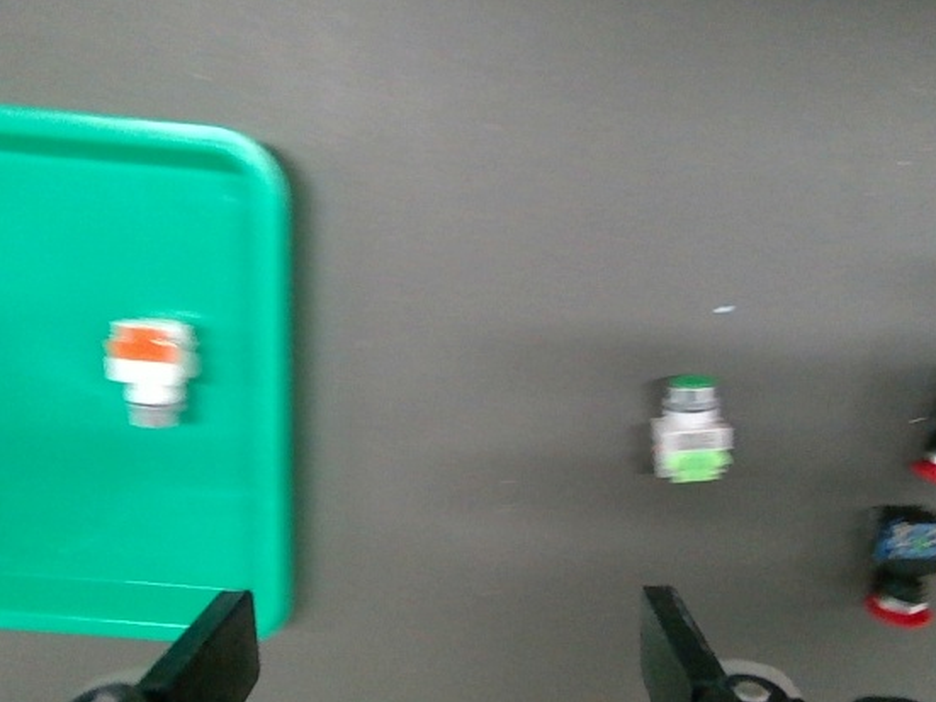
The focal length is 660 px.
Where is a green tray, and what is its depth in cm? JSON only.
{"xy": [46, 529], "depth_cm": 45.1}
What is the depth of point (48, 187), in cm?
38.8
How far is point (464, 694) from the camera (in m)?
0.491
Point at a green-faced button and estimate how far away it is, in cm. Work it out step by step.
Location: (690, 430)
Endpoints: (692, 378), (692, 481)
Apparent size = 481 - 378 = 103 px
Real size ≈ 6.5 cm
Depth = focal length * real size / apparent size = 660 * 6.5 / 103 = 41.7 cm
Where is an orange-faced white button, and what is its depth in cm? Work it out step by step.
Location: (152, 367)
Endpoints: (152, 318), (152, 427)
Apparent size = 427 - 318 = 109 px
Real size ≈ 6.7 cm
Depth = focal length * real size / apparent size = 660 * 6.7 / 109 = 40.6 cm
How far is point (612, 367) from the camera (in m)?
0.420
